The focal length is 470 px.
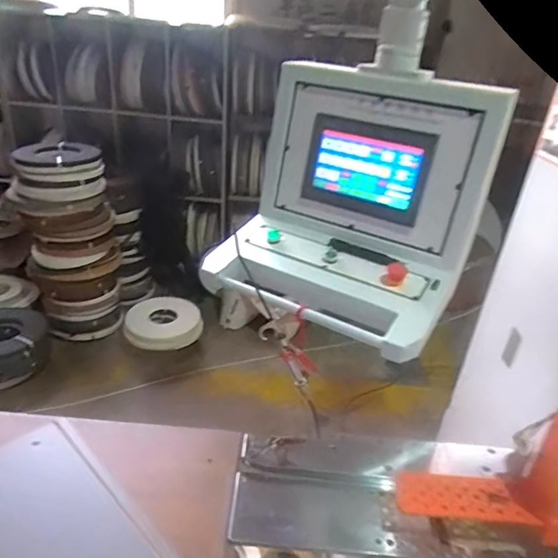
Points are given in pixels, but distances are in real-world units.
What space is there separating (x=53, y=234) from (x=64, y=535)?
6.234 feet

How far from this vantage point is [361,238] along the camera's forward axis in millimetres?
1049

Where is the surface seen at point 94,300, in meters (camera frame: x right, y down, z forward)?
(-1.059, 0.124, 2.706)

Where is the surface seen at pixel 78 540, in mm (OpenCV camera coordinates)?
(-403, 526, 946)

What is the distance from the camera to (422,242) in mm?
993

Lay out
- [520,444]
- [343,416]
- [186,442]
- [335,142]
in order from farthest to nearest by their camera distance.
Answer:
[343,416], [335,142], [186,442], [520,444]

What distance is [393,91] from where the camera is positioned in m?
0.992

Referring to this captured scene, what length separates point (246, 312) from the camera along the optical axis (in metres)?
2.915

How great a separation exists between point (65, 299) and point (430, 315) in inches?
89.02

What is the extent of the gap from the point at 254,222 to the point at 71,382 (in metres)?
1.841

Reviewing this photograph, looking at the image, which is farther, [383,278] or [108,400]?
[108,400]

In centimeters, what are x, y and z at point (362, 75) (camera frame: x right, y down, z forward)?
(18.0, -43.9, 101.2)

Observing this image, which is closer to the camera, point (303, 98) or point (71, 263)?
point (303, 98)

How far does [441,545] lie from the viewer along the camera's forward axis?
0.815 meters

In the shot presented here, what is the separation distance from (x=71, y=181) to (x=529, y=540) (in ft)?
7.998

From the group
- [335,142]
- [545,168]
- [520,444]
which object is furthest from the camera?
[545,168]

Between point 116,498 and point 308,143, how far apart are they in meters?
0.844

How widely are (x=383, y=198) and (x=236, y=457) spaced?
24.29 inches

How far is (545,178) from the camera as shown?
1176 mm

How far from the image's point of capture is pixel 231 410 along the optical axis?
242.9 cm

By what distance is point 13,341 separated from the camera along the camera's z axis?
2348mm

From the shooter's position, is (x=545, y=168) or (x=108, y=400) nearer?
(x=545, y=168)

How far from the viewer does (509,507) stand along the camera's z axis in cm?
77.9
